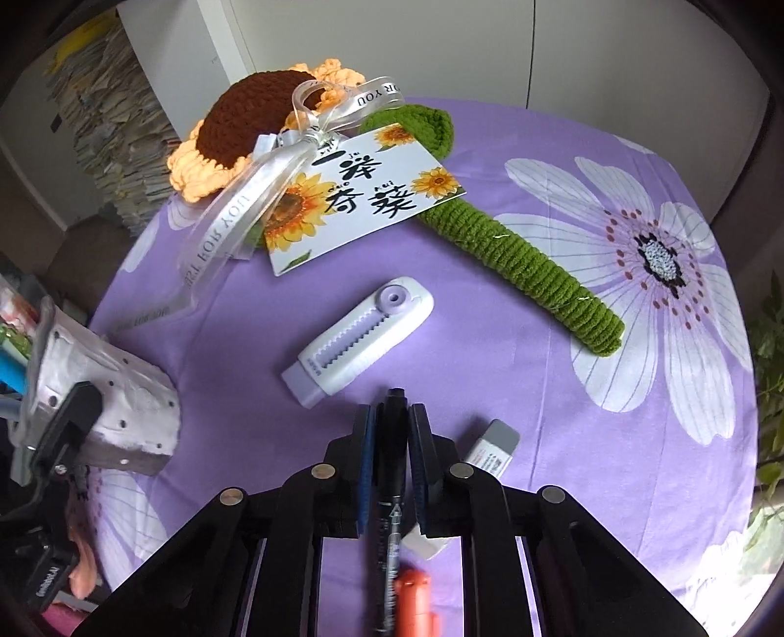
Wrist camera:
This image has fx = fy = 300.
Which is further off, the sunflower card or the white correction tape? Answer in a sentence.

It would be the sunflower card.

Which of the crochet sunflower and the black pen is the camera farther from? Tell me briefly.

Farther: the crochet sunflower

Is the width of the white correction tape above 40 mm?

no

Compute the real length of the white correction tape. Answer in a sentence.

It comes to about 76 mm.

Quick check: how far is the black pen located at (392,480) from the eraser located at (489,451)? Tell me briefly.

About 39 mm apart.

